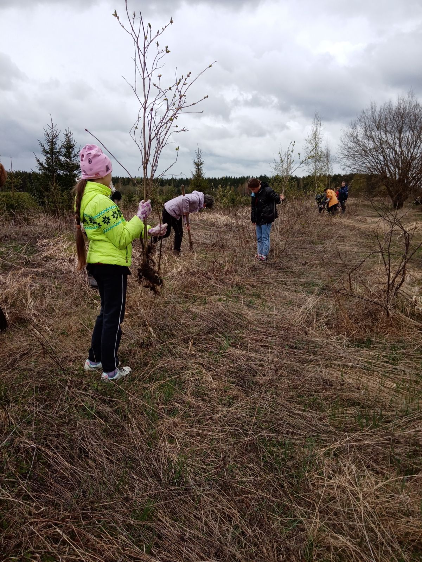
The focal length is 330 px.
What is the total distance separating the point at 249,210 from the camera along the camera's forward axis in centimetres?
1274

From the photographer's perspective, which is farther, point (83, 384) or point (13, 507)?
point (83, 384)

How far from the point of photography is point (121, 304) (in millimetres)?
2385

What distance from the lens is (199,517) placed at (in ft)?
4.96

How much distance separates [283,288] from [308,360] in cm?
200

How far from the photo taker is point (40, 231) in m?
7.18

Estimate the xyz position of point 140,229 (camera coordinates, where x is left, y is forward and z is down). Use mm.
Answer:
(469, 2203, -347)

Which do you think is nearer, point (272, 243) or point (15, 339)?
point (15, 339)

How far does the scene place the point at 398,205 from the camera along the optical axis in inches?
818

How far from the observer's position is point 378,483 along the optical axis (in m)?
1.66

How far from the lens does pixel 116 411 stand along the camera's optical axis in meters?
2.19

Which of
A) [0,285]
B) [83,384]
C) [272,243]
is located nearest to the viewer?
[83,384]

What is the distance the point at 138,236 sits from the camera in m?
2.30

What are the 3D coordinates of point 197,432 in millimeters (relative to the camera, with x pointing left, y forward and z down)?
(82, 2041, 938)

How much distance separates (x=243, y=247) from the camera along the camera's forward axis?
263 inches

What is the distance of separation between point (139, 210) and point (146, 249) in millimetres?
506

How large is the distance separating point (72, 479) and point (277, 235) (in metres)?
6.35

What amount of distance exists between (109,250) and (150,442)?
1238 millimetres

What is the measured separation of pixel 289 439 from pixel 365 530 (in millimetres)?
574

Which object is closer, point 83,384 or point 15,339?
point 83,384

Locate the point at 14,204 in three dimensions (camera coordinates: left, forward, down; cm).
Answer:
(487, 816, -190)

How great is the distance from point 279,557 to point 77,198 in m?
2.22

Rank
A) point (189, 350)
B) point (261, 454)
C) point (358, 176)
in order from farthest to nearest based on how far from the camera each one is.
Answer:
point (358, 176), point (189, 350), point (261, 454)
